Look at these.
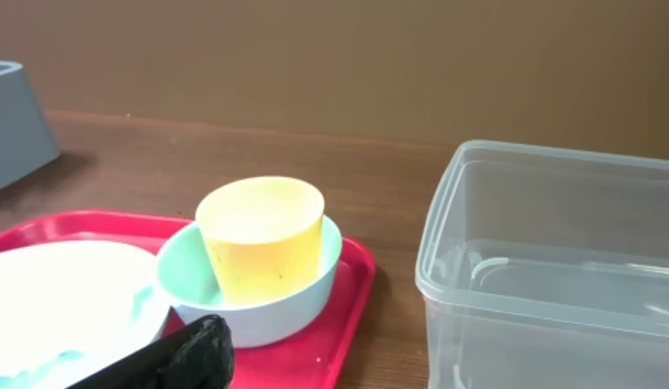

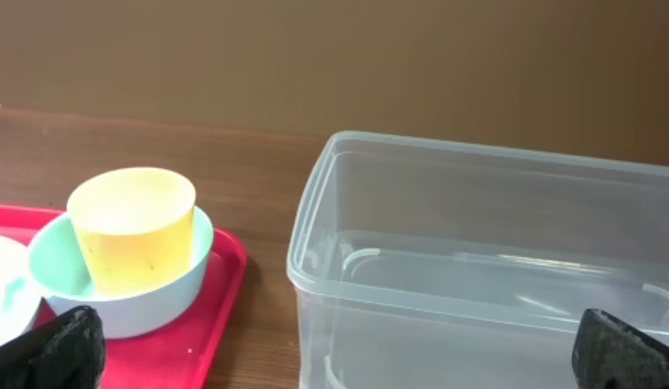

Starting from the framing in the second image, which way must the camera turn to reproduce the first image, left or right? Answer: left
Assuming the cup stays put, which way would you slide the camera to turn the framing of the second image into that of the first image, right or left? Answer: left
